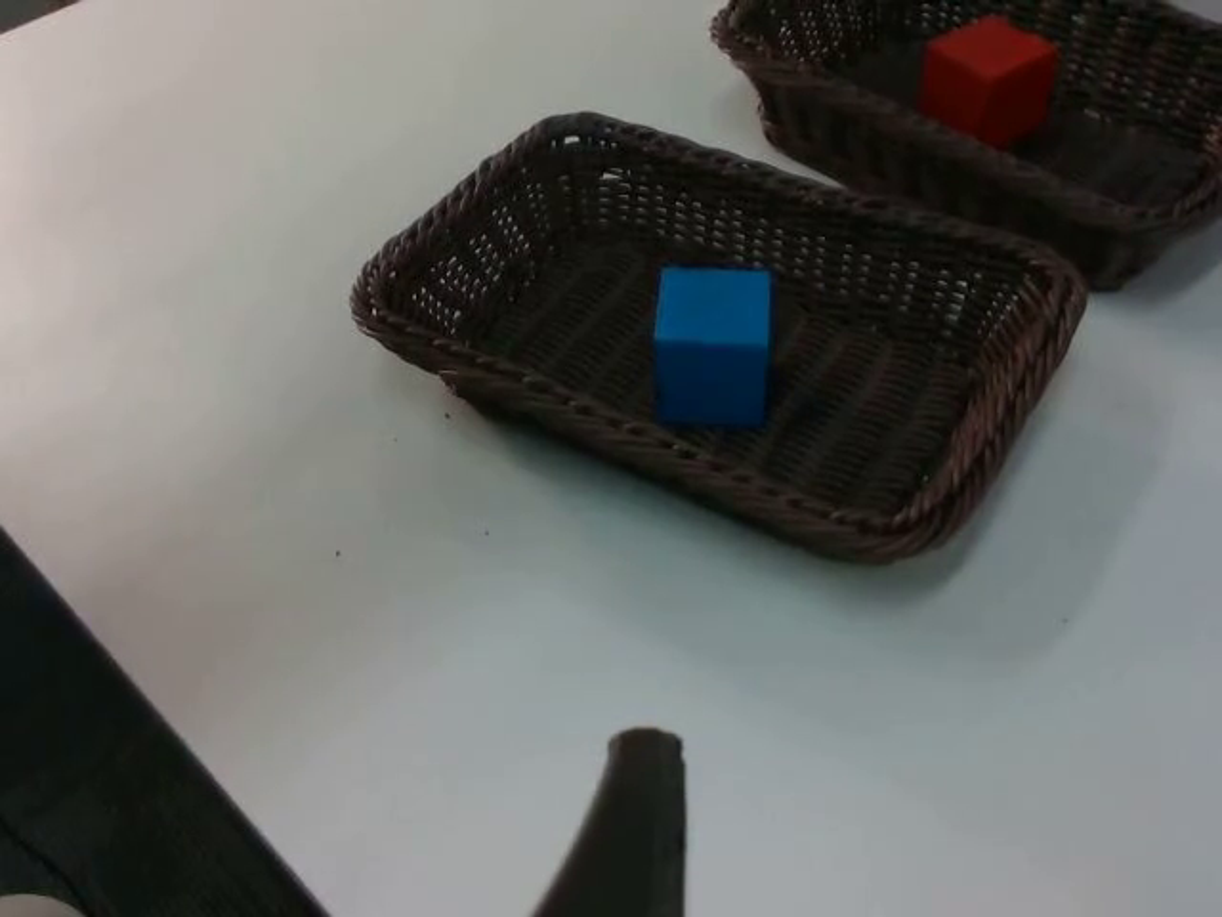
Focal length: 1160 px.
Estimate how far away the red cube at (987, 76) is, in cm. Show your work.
Physical span ≈ 7.2 cm
Edges: (926, 48), (1048, 105)
Span in pixels = √((1048 - 926)² + (105 - 48)²) = 135 px
Distance from the camera = focal length × physical span / span in pixels = 1160 × 7.2 / 135 = 61.9 cm
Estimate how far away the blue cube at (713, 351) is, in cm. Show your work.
Physical span ≈ 6.9 cm
Edges: (713, 270), (713, 425)
Span in pixels = 425 - 270 = 155 px
Distance from the camera = focal length × physical span / span in pixels = 1160 × 6.9 / 155 = 51.6 cm
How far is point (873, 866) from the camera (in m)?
0.400
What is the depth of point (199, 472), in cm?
54.3
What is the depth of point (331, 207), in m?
0.680
